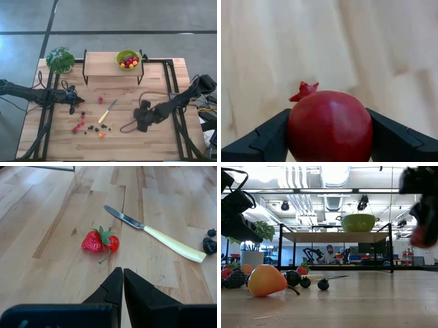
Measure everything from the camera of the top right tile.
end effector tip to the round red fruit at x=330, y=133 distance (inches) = 1.4
